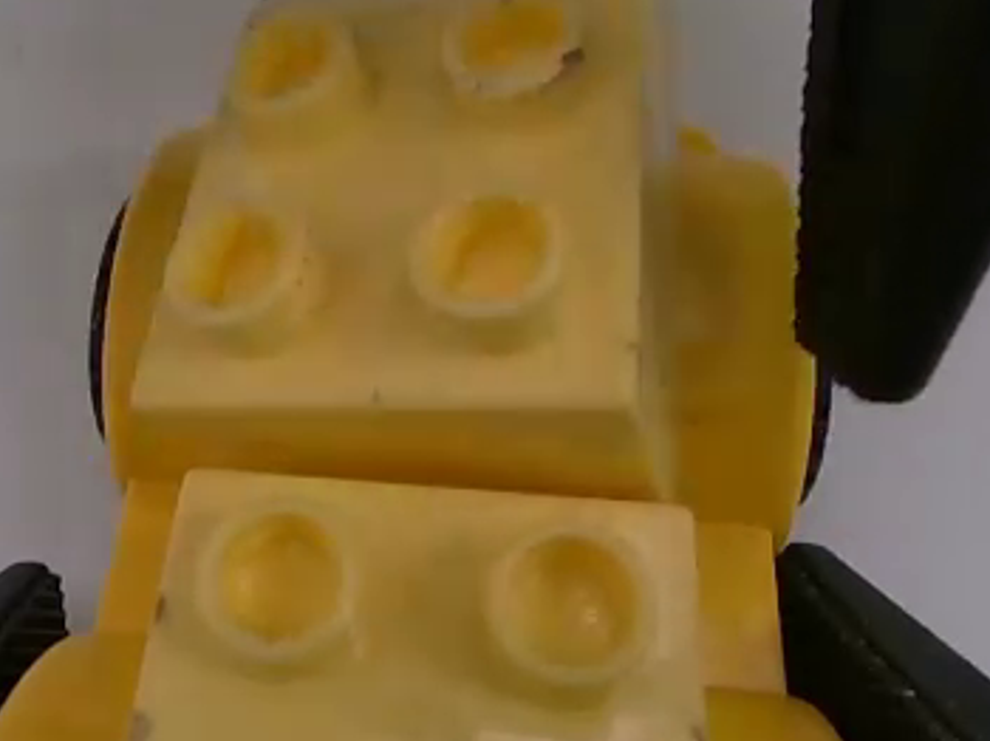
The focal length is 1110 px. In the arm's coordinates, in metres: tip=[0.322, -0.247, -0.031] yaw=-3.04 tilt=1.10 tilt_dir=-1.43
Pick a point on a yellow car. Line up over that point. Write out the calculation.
Yellow car: pixel (411, 663)
Spot straight below the gripper: (411, 618)
Gap right in the image ≈ 0.003 m
Gap up in the image ≈ -0.012 m
Image right, in the arm's axes = (cos(yaw), sin(yaw)) = (cos(-3.04), sin(-3.04)) = (-0.995, -0.101)
Image up, in the arm's axes = (-sin(yaw), cos(yaw)) = (0.101, -0.995)
Move = gap right * image right + gap up * image up = 0.003 * (-0.995, -0.101) + (-0.012) * (0.101, -0.995) = (-0.004, 0.012) m
Target = tip + move = (0.322, -0.247) + (-0.004, 0.012) = (0.318, -0.235) m
Length of the move = sqrt((-0.004)^2 + 0.012^2) = 0.013 m
Lined up to begin with (within 0.02 m)? 0.013 < 0.02, so yes
